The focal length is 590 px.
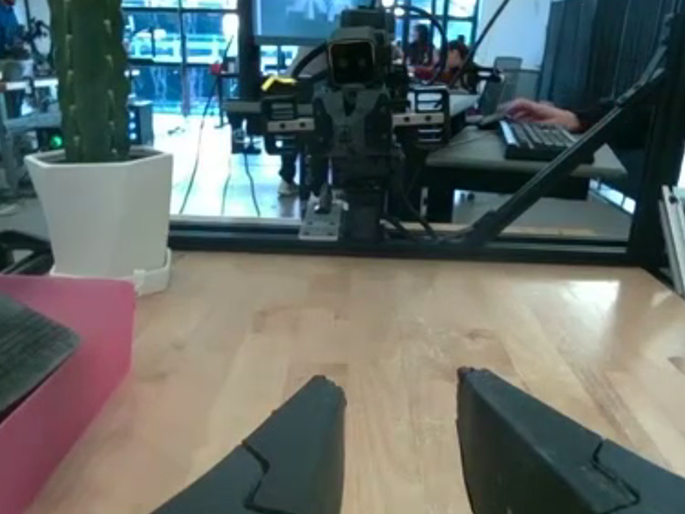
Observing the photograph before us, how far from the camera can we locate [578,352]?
0.523m

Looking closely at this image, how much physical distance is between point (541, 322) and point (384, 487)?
0.976 ft

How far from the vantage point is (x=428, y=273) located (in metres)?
0.705

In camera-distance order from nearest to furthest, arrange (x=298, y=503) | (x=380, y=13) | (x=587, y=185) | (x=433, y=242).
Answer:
(x=298, y=503) → (x=380, y=13) → (x=433, y=242) → (x=587, y=185)

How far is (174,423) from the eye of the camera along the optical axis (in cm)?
40.5

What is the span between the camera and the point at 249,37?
1.155 meters

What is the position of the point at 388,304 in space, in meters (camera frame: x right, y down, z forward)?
(0.047, 0.050, 0.615)

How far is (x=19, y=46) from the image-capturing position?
187.52 inches

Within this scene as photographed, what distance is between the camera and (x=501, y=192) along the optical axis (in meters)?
1.106

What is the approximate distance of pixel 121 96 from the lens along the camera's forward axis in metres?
0.592

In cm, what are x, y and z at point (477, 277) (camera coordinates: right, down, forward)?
(16.0, 2.4, 70.2)

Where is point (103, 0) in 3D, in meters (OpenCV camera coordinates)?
(-0.221, -0.235, 0.550)

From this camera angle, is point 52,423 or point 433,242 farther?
point 433,242

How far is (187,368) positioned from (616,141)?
653 mm

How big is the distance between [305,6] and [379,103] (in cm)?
84.8

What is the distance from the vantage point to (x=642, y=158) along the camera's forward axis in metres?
0.748

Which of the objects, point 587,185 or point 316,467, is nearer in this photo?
point 316,467

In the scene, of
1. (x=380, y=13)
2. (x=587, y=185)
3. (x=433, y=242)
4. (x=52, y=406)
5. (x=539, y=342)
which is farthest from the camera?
(x=587, y=185)

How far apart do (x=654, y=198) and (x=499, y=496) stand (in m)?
0.751

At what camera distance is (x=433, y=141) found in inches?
23.91

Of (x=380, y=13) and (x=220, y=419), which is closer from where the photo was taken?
(x=220, y=419)

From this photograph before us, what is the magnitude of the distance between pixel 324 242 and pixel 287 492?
70.5 centimetres

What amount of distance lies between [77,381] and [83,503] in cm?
7.9
